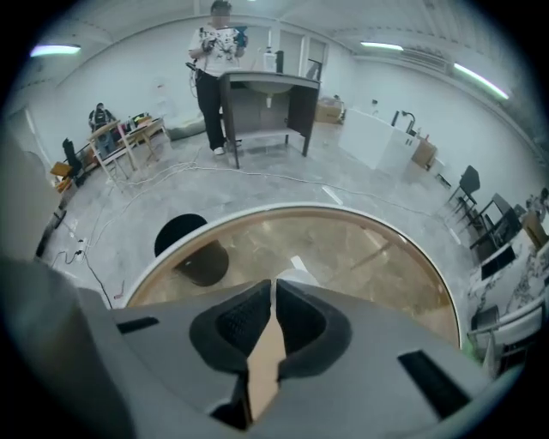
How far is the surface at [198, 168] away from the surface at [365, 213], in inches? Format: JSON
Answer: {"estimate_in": 51.7}
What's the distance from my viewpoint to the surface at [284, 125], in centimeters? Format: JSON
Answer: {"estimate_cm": 132.4}
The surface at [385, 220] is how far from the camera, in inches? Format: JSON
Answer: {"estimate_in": 30.4}
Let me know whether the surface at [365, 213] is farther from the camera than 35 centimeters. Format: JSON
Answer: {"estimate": false}
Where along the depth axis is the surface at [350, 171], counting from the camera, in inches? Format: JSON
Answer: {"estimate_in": 45.6}
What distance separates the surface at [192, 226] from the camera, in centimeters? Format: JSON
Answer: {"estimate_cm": 47.3}
